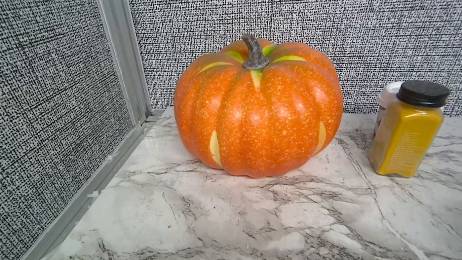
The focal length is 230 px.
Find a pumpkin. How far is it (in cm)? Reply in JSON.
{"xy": [258, 95], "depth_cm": 23.4}
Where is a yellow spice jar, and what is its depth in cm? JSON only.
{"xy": [413, 118], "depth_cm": 24.4}
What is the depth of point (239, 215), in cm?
25.6
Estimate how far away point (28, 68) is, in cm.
27.7
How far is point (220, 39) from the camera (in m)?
0.424
